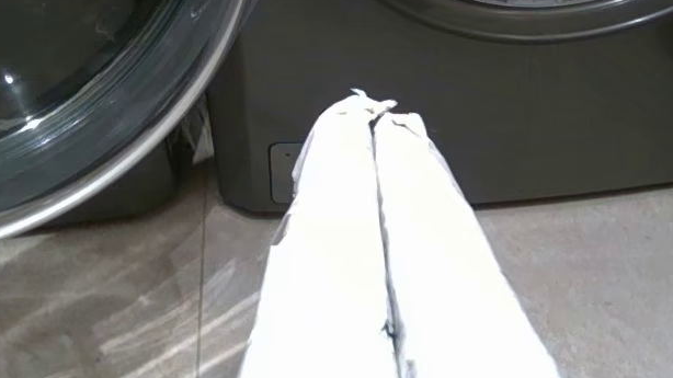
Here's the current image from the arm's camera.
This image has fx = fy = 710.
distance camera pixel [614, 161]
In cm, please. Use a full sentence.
Measured from the camera, pixel [614, 161] is 87.1 cm away.
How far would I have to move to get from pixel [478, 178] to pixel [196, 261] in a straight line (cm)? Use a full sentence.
Pixel [478, 178] and pixel [196, 261] are 34.9 cm apart.
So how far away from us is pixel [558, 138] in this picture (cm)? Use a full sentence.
From the lens, pixel [558, 138] is about 81.8 cm away.
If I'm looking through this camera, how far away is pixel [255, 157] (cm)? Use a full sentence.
Pixel [255, 157] appears at a camera distance of 79.0 cm.
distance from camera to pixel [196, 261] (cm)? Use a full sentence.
Measured from the camera, pixel [196, 261] is 84.8 cm away.
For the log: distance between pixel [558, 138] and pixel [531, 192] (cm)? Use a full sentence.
The actual distance between pixel [558, 138] and pixel [531, 192] is close to 9.7 cm.
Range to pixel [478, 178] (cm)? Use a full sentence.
As far as I can tell, pixel [478, 178] is 85.2 cm from the camera.
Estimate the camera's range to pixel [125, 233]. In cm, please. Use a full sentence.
The estimated depth of pixel [125, 233] from the camera is 86.7 cm.
